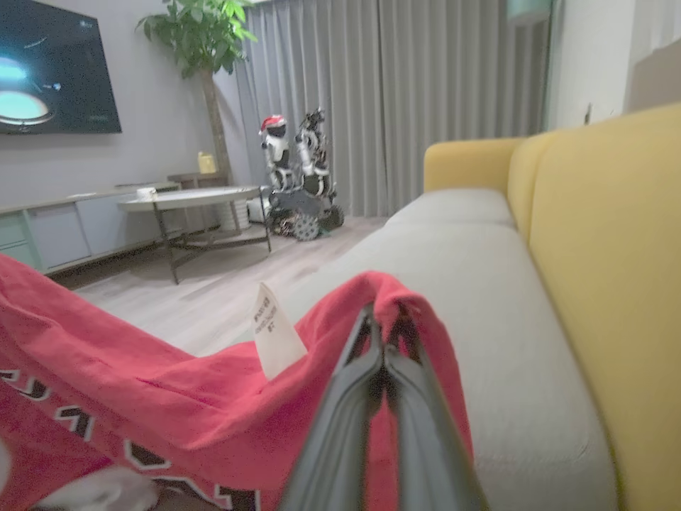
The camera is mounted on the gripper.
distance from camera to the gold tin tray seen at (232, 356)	Not visible
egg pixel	Egg not found
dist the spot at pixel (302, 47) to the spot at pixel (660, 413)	3.92 meters
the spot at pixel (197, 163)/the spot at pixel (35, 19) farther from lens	The spot at pixel (197, 163)
